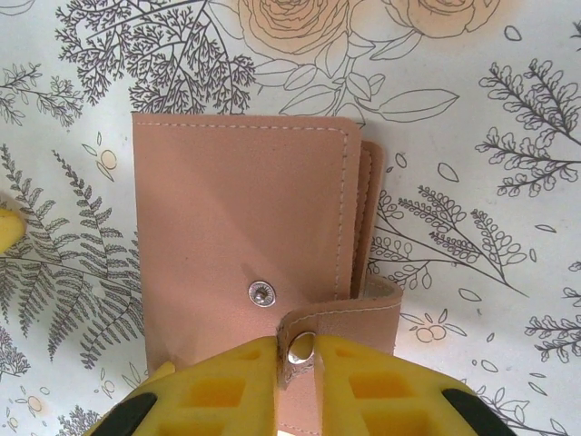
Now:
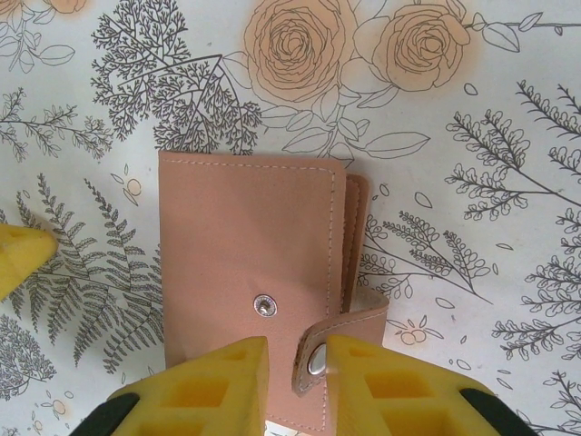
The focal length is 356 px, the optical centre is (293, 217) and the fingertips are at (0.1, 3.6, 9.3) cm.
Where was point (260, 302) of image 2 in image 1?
[255, 289]
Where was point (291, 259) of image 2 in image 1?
[293, 239]
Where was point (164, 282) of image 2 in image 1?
[143, 267]
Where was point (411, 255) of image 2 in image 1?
[431, 238]
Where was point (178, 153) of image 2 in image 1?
[157, 115]
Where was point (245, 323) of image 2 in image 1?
[238, 314]
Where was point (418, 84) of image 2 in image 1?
[446, 28]
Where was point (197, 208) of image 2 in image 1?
[179, 182]
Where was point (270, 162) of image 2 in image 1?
[270, 122]
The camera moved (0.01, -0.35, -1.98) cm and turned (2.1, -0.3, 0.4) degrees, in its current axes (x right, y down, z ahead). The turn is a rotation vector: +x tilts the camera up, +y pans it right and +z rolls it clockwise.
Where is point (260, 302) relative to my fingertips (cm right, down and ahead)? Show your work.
In image 1: (255, 289)
Lens distortion: small
Without the rotation = (255, 289) rotated by (-2.1, 0.3, -0.4) degrees = (257, 303)
Disparity in x = 257 - 260 = -3 px, too small to triangulate
Depth ≈ 13.0 cm
Right of the camera = (x - centre x) · depth / focal length = (260 - 293) · 13.0 / 356 = -1.2 cm
Down from the camera = (y - centre y) · depth / focal length = (302 - 217) · 13.0 / 356 = 3.1 cm
From the fingertips = (right, down, depth) - fingertips = (-1.2, 3.1, 13.0) - (0.1, 3.6, 9.3) = (-1.3, -0.5, 3.7) cm
Would the fingertips close on that exact spot? no
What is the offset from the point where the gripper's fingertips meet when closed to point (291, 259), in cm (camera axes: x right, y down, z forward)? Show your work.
In image 1: (293, 239)
Lens distortion: small
Without the rotation = (293, 239) rotated by (-2.1, 0.3, -0.4) degrees = (295, 252)
Disparity in y = 252 - 259 = -7 px, too small to triangulate
Depth ≈ 12.2 cm
Right of the camera = (x - centre x) · depth / focal length = (291 - 293) · 12.2 / 356 = -0.1 cm
Down from the camera = (y - centre y) · depth / focal length = (259 - 217) · 12.2 / 356 = 1.4 cm
From the fingertips = (right, down, depth) - fingertips = (-0.1, 1.4, 12.2) - (0.1, 3.6, 9.3) = (-0.2, -2.2, 2.9) cm
Would the fingertips close on that exact spot? no
